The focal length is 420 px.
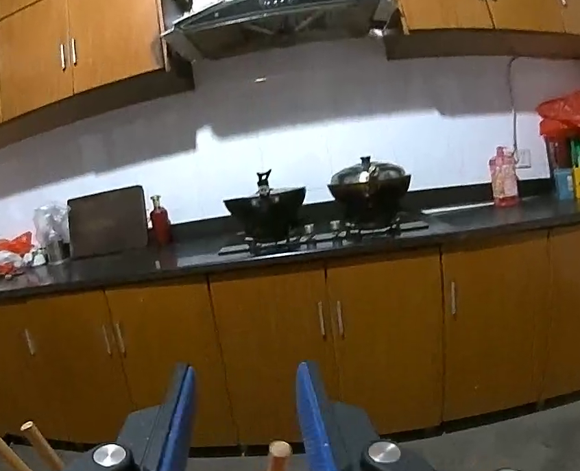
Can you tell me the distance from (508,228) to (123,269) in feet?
4.357

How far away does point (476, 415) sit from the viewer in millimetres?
1356

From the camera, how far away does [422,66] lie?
5.725 ft

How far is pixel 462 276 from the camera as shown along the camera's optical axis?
1.283m

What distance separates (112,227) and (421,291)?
1.370m

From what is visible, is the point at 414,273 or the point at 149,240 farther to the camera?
the point at 149,240

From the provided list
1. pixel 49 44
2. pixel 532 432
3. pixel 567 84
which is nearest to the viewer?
pixel 532 432

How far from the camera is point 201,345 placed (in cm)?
135.2

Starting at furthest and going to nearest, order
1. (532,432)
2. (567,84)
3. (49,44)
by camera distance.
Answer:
(567,84) → (49,44) → (532,432)

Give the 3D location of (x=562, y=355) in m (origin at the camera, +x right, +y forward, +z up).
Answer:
(1.033, 1.300, -0.419)

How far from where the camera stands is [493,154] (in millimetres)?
1764

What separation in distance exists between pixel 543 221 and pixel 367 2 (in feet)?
3.225

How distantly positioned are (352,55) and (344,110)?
10.18 inches

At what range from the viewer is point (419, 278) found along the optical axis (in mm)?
1291

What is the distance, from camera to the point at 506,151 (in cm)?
168.3

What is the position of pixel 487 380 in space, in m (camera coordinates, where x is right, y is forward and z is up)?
(0.715, 1.331, -0.499)

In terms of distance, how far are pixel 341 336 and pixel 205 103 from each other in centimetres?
117.4

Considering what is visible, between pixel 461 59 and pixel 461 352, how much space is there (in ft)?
4.215

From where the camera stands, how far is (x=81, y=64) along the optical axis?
1456mm

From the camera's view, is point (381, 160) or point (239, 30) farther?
point (381, 160)

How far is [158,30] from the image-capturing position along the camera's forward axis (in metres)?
1.427

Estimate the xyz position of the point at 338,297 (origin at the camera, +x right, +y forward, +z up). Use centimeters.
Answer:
(15.2, 130.9, -19.1)

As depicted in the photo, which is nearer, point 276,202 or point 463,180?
point 276,202
